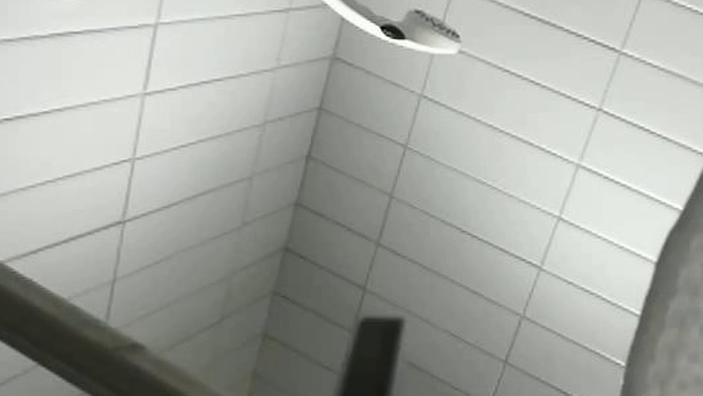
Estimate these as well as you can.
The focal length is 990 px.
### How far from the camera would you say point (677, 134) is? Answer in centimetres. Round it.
about 113 cm

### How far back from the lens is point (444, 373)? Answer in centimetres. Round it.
about 139 cm

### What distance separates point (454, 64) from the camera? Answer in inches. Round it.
about 50 in

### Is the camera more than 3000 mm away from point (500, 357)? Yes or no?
no

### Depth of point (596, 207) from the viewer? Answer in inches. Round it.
about 48 in

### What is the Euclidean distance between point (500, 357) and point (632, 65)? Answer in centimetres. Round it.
about 44 cm

